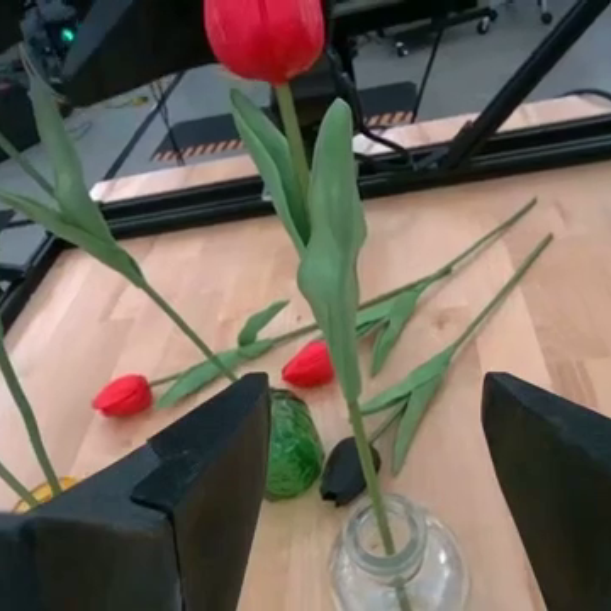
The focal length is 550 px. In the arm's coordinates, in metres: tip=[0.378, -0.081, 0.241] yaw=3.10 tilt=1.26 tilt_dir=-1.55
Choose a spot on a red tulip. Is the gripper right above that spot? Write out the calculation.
Red tulip: pixel (267, 33)
Where the gripper would land: below the image
Gap right in the image ≈ -0.018 m
Gap up in the image ≈ 0.094 m
Image right, in the arm's axes = (cos(yaw), sin(yaw)) = (cos(3.10), sin(3.10)) = (-0.999, 0.042)
Image up, in the arm's axes = (-sin(yaw), cos(yaw)) = (-0.042, -0.999)
Move = gap right × image right + gap up × image up = -0.018 × (-0.999, 0.042) + 0.094 × (-0.042, -0.999) = (0.014, -0.095) m
Target = tip + move = (0.378, -0.081) + (0.014, -0.095) = (0.392, -0.176) m
Distance to move = √(0.014² + (-0.095)²) = 0.096 m
Lined up (within 0.02 m)? 0.096 ≥ 0.02, so no
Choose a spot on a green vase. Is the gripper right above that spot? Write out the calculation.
Green vase: pixel (294, 467)
Where the gripper would land: below the image
Gap right in the image ≈ -0.074 m
Gap up in the image ≈ 0.147 m
Image right, in the arm's axes = (cos(yaw), sin(yaw)) = (cos(3.10), sin(3.10)) = (-0.999, 0.042)
Image up, in the arm's axes = (-sin(yaw), cos(yaw)) = (-0.042, -0.999)
Move = gap right × image right + gap up × image up = -0.074 × (-0.999, 0.042) + 0.147 × (-0.042, -0.999) = (0.068, -0.150) m
Target = tip + move = (0.378, -0.081) + (0.068, -0.150) = (0.446, -0.231) m
Distance to move = √(0.068² + (-0.150)²) = 0.165 m
Lined up (within 0.02 m)? 0.165 ≥ 0.02, so no
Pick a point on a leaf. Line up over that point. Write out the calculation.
Leaf: pixel (260, 319)
Where the gripper would land: below the image
Gap right in the image ≈ -0.111 m
Gap up in the image ≈ 0.300 m
Image right, in the arm's axes = (cos(yaw), sin(yaw)) = (cos(3.10), sin(3.10)) = (-0.999, 0.042)
Image up, in the arm's axes = (-sin(yaw), cos(yaw)) = (-0.042, -0.999)
Move = gap right × image right + gap up × image up = -0.111 × (-0.999, 0.042) + 0.300 × (-0.042, -0.999) = (0.098, -0.304) m
Target = tip + move = (0.378, -0.081) + (0.098, -0.304) = (0.476, -0.385) m
Distance to move = √(0.098² + (-0.304)²) = 0.319 m
Lined up before moving (within 0.02 m)? 0.319 ≥ 0.02, so no
